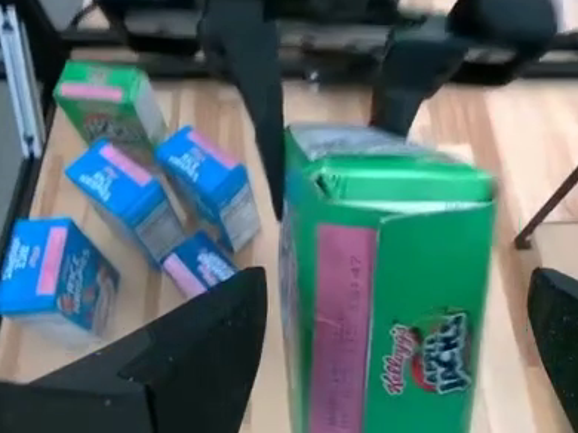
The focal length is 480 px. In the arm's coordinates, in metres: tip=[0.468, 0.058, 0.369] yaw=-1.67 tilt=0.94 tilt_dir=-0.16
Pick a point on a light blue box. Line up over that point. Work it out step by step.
Light blue box: pixel (206, 174)
Going straight down, the gripper lands at: (401, 289)
Offset right in the image ~ -0.118 m
Offset up in the image ~ 0.198 m
Image right, in the arm's axes = (cos(yaw), sin(yaw)) = (cos(-1.67), sin(-1.67)) = (-0.099, -0.995)
Image up, in the arm's axes = (-sin(yaw), cos(yaw)) = (0.995, -0.099)
Move = offset right * image right + offset up * image up = -0.118 * (-0.099, -0.995) + 0.198 * (0.995, -0.099) = (0.209, 0.098) m
New position = tip + move = (0.468, 0.058) + (0.209, 0.098) = (0.677, 0.156) m
Distance to move = sqrt(0.209**2 + 0.098**2) = 0.231 m
Lined up before moving (within 0.02 m)? 0.231 >= 0.02, so no
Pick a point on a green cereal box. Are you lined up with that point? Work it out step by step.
Green cereal box: pixel (104, 94)
Going straight down, the gripper lands at: (401, 289)
Offset right in the image ~ -0.224 m
Offset up in the image ~ 0.280 m
Image right, in the arm's axes = (cos(yaw), sin(yaw)) = (cos(-1.67), sin(-1.67)) = (-0.099, -0.995)
Image up, in the arm's axes = (-sin(yaw), cos(yaw)) = (0.995, -0.099)
Move = offset right * image right + offset up * image up = -0.224 * (-0.099, -0.995) + 0.280 * (0.995, -0.099) = (0.301, 0.195) m
New position = tip + move = (0.468, 0.058) + (0.301, 0.195) = (0.769, 0.253) m
Distance to move = sqrt(0.301**2 + 0.195**2) = 0.359 m
Lined up (within 0.02 m)? 0.359 >= 0.02, so no
